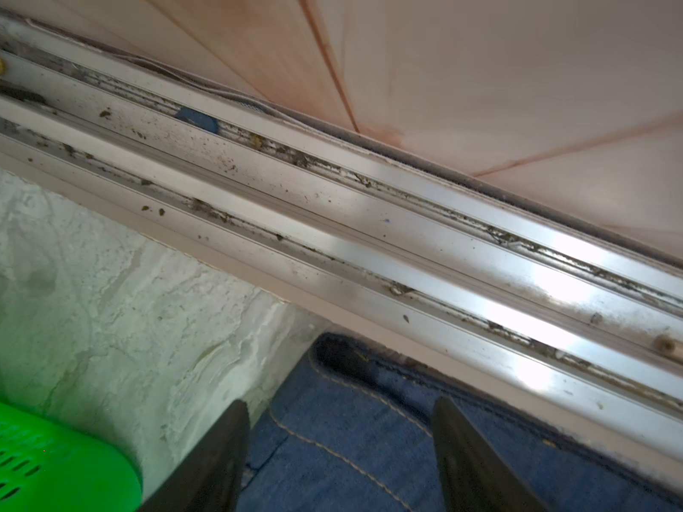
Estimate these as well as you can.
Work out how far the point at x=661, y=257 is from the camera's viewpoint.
about 147 mm
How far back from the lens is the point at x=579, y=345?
about 138 mm
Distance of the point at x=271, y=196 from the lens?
about 169 mm
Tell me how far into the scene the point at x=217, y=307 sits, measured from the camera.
about 141 mm
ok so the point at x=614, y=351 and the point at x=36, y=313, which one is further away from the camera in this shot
the point at x=36, y=313
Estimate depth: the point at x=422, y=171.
about 159 mm
